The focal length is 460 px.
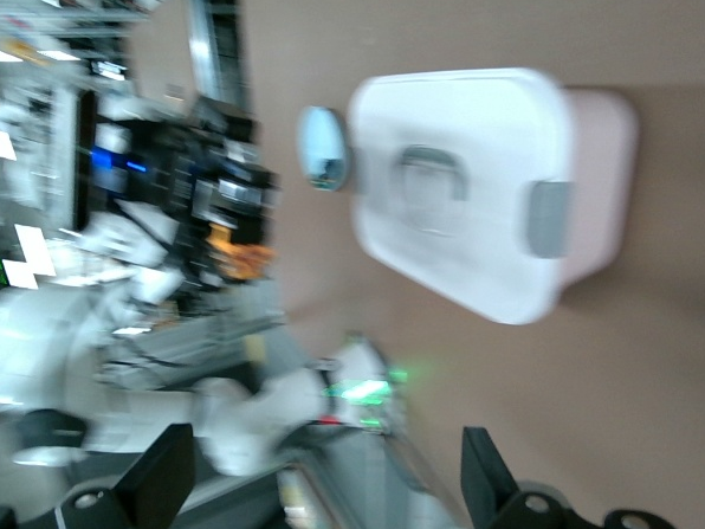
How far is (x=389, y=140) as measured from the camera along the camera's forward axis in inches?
21.55

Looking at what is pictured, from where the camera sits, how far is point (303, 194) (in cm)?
123.9

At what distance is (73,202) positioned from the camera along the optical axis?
361 millimetres

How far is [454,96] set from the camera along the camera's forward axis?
1.439ft

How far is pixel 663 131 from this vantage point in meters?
0.421

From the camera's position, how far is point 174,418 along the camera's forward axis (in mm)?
810

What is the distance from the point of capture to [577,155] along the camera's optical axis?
0.395 meters

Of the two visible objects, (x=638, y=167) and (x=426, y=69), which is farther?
(x=426, y=69)

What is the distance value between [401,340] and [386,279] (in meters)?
0.128

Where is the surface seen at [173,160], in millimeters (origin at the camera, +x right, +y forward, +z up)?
(-139, 359, 81)

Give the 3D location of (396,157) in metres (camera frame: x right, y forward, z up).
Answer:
(0.053, 0.544, 0.126)

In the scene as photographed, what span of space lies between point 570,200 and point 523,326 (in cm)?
30.2

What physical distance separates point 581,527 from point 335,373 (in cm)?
99.6

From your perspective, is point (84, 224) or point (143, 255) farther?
point (143, 255)

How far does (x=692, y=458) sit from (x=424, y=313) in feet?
1.505

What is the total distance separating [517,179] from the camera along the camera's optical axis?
15.36 inches

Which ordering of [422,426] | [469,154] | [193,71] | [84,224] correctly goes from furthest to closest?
[193,71] > [422,426] > [469,154] > [84,224]

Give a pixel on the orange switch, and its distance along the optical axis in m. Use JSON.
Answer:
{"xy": [237, 253], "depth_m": 0.344}
